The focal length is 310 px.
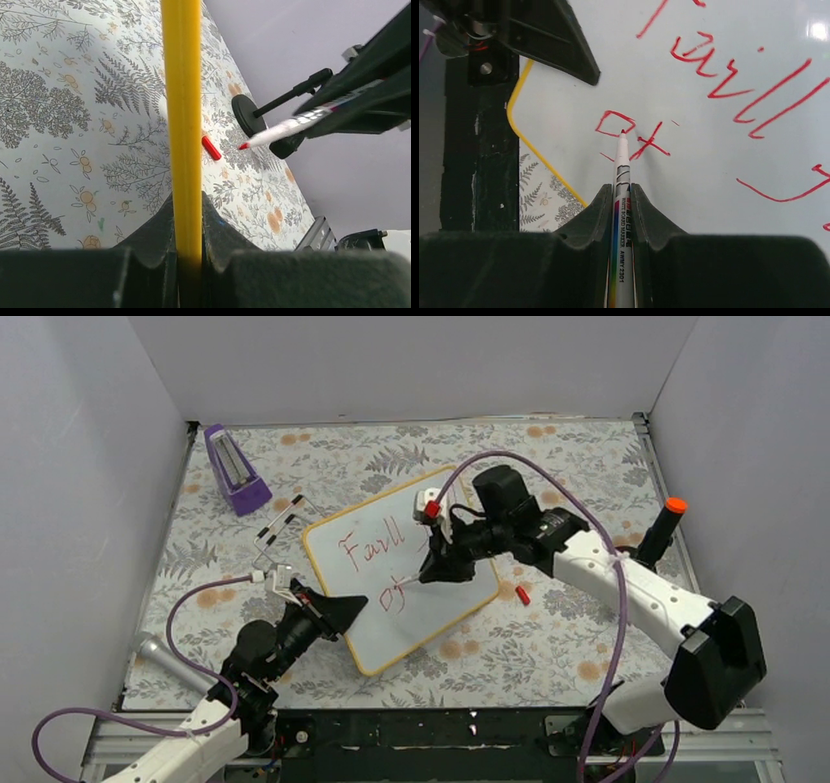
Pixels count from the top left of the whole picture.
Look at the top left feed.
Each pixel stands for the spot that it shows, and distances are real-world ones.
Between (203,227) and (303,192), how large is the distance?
75.6cm

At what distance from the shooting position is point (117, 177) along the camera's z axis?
31.0cm

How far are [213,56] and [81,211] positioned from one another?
20.80 inches

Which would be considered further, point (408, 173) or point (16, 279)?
point (408, 173)

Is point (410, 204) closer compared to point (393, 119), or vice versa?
point (393, 119)

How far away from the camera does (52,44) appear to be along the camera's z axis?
0.32 m

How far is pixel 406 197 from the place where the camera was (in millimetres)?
699

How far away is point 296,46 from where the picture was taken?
778mm

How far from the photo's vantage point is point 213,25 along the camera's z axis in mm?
800

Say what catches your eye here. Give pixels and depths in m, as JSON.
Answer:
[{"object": "whiteboard", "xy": [181, 85], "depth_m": 0.059}, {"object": "fern-printed cloth", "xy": [41, 109], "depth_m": 0.274}, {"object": "small red cap", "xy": [211, 148], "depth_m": 0.482}]

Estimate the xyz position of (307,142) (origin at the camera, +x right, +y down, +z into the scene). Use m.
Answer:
(0.257, -0.030, 0.788)

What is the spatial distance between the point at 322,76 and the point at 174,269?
1.904 feet

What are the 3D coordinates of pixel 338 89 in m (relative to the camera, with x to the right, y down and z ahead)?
(0.089, -0.043, 0.210)

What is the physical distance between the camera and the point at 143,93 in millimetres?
415

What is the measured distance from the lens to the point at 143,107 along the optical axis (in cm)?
40.1

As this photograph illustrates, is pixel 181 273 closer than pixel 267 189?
Yes

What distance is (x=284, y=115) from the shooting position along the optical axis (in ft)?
2.64

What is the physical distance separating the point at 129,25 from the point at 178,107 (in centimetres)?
46.0
